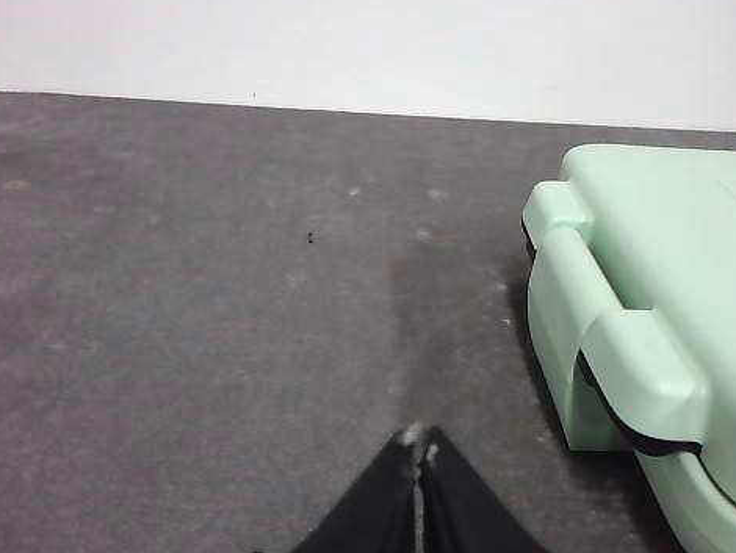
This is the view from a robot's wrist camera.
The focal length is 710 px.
<question>Depth estimate for the surface at x=544, y=213, please. [millimeters]</question>
<answer>344 millimetres</answer>
<question>please estimate depth for the surface at x=97, y=423
[millimeters]</question>
<answer>314 millimetres</answer>
<question>Range to the surface at x=649, y=118, in millimeters?</question>
<answer>719 millimetres</answer>
<question>Is the surface at x=475, y=456 further back in the scene than the surface at x=321, y=121?</question>
<answer>nope</answer>
<question>Please report the distance between the lens and the surface at x=102, y=508. [millimeters]</question>
<answer>275 millimetres</answer>
